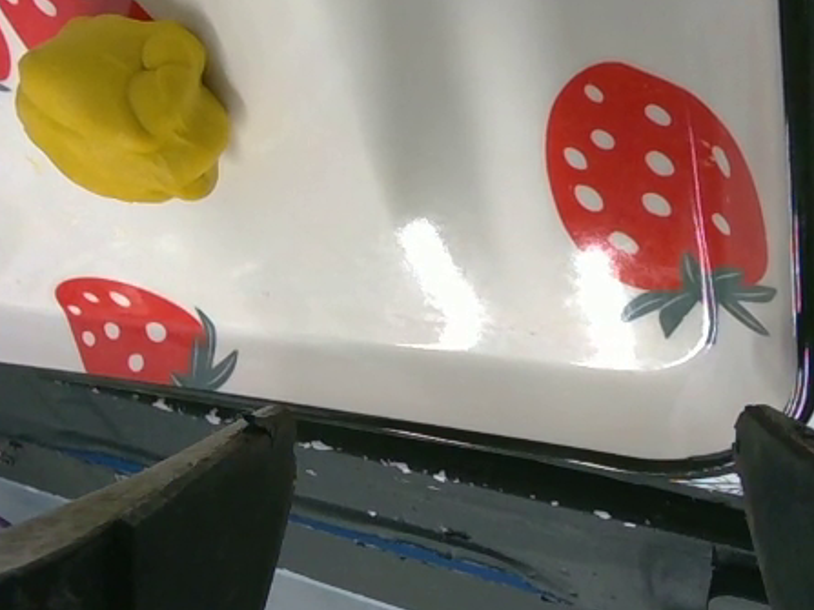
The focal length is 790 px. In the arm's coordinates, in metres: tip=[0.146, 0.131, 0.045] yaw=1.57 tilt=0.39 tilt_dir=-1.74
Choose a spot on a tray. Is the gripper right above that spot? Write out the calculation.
Tray: at (481, 252)
Going straight down, the gripper lands at: (585, 275)
Offset right in the image ≈ -0.026 m
Offset up in the image ≈ -0.001 m
Image right, in the arm's axes = (cos(yaw), sin(yaw)) = (cos(1.57), sin(1.57)) = (0.001, 1.000)
Image up, in the arm's axes = (-sin(yaw), cos(yaw)) = (-1.000, 0.001)
Move = offset right × image right + offset up × image up = -0.026 × (0.001, 1.000) + (-0.001) × (-1.000, 0.001) = (0.001, -0.026) m
Target = tip + move = (0.146, 0.131) + (0.001, -0.026) = (0.147, 0.105) m
Distance to move = √(0.001² + (-0.026)²) = 0.026 m
Lined up (within 0.02 m)? 0.026 ≥ 0.02, so no
